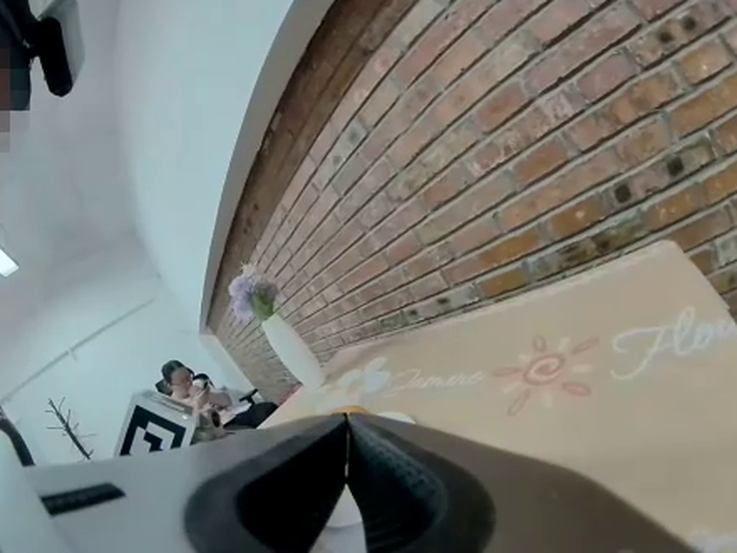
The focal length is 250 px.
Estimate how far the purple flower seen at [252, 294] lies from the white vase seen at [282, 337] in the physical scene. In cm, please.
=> 13.0 centimetres
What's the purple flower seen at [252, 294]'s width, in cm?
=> 10.9 centimetres
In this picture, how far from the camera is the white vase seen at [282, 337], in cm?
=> 60.8 centimetres
